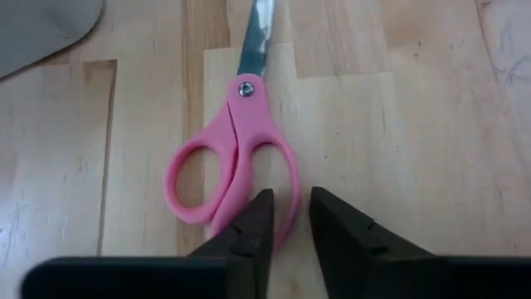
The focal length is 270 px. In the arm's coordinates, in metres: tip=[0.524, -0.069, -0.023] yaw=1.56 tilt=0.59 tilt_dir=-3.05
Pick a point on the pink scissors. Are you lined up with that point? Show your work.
Pink scissors: pixel (236, 158)
Going straight down, the gripper lands at: (292, 199)
Error right in the picture ≈ -0.021 m
Error up in the picture ≈ 0.014 m
Picture right, in the arm's axes = (cos(yaw), sin(yaw)) = (cos(1.56), sin(1.56)) = (0.011, 1.000)
Picture up, in the arm's axes = (-sin(yaw), cos(yaw)) = (-1.000, 0.011)
Move = error right × picture right + error up × picture up = -0.021 × (0.011, 1.000) + 0.014 × (-1.000, 0.011) = (-0.014, -0.021) m
Goal = tip + move = (0.524, -0.069) + (-0.014, -0.021) = (0.510, -0.090) m
Distance to move = √((-0.014)² + (-0.021)²) = 0.025 m
Lined up (within 0.02 m)? 0.025 ≥ 0.02, so no
